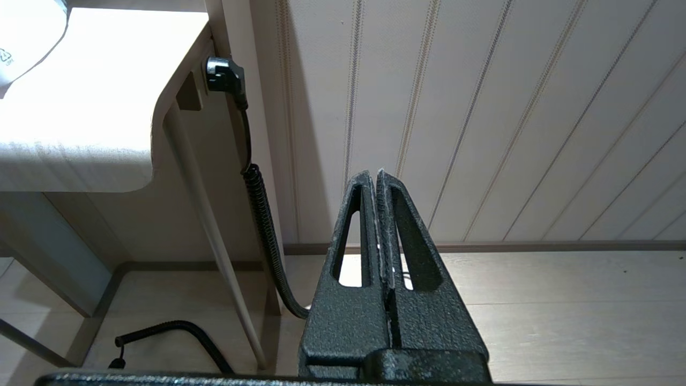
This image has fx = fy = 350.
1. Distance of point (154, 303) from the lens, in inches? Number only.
38
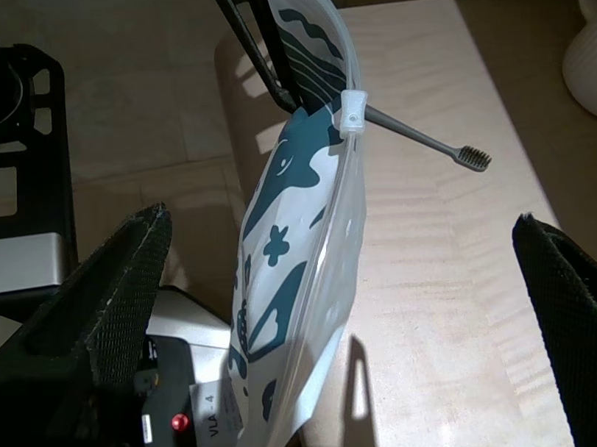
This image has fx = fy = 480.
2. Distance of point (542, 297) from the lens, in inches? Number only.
4
